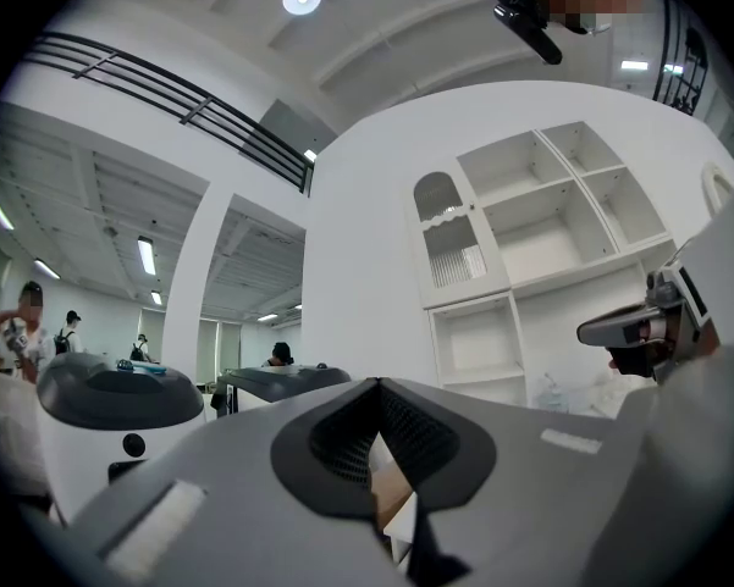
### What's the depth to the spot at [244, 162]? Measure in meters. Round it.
1.25

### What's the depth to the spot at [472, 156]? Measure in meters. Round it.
0.63

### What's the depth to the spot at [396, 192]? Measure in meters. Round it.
1.10

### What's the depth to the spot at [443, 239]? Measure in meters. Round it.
0.62

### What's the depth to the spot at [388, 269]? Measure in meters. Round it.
1.03

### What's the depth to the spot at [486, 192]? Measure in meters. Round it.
0.75

